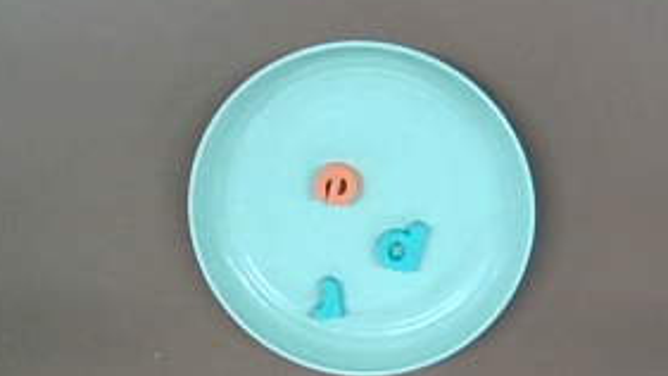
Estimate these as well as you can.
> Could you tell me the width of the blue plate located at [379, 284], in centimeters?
around 19.8 cm
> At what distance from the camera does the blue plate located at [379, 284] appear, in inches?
around 22.0 in
